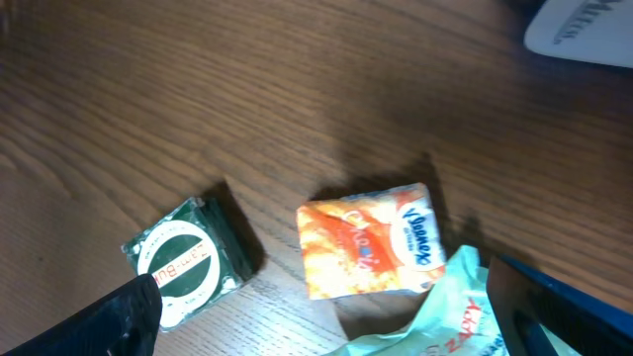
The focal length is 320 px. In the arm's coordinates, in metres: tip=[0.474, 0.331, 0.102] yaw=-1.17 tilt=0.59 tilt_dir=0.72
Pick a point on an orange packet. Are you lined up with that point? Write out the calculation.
Orange packet: pixel (372, 250)
Going straight down, the gripper lands at: (343, 261)
Offset right in the image ≈ 0.014 m
Offset up in the image ≈ 0.006 m
Image right, in the arm's axes = (cos(yaw), sin(yaw)) = (cos(-1.17), sin(-1.17)) = (0.390, -0.921)
Image up, in the arm's axes = (-sin(yaw), cos(yaw)) = (0.921, 0.390)
Move = offset right × image right + offset up × image up = 0.014 × (0.390, -0.921) + 0.006 × (0.921, 0.390) = (0.011, -0.011) m
New position = tip + move = (0.474, 0.331) + (0.011, -0.011) = (0.485, 0.320) m
Length of the move = √(0.011² + (-0.011)²) = 0.016 m
Lined up (within 0.02 m)? 0.016 < 0.02, so yes
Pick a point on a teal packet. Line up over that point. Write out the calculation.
Teal packet: pixel (188, 251)
Going straight down, the gripper lands at: (343, 261)
Offset right in the image ≈ -0.095 m
Offset up in the image ≈ 0.001 m
Image right, in the arm's axes = (cos(yaw), sin(yaw)) = (cos(-1.17), sin(-1.17)) = (0.390, -0.921)
Image up, in the arm's axes = (-sin(yaw), cos(yaw)) = (0.921, 0.390)
Move = offset right × image right + offset up × image up = -0.095 × (0.390, -0.921) + 0.001 × (0.921, 0.390) = (-0.036, 0.088) m
New position = tip + move = (0.474, 0.331) + (-0.036, 0.088) = (0.438, 0.419) m
Length of the move = √((-0.036)² + 0.088²) = 0.095 m
Already lined up (within 0.02 m)? 0.095 ≥ 0.02, so no
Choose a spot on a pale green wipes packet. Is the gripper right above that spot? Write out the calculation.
Pale green wipes packet: pixel (453, 327)
Going straight down, the gripper lands at: (343, 261)
Offset right in the image ≈ 0.054 m
Offset up in the image ≈ -0.033 m
Image right, in the arm's axes = (cos(yaw), sin(yaw)) = (cos(-1.17), sin(-1.17)) = (0.390, -0.921)
Image up, in the arm's axes = (-sin(yaw), cos(yaw)) = (0.921, 0.390)
Move = offset right × image right + offset up × image up = 0.054 × (0.390, -0.921) + (-0.033) × (0.921, 0.390) = (-0.009, -0.063) m
New position = tip + move = (0.474, 0.331) + (-0.009, -0.063) = (0.465, 0.268) m
Length of the move = √((-0.009)² + (-0.063)²) = 0.064 m
Lined up (within 0.02 m)? 0.064 ≥ 0.02, so no
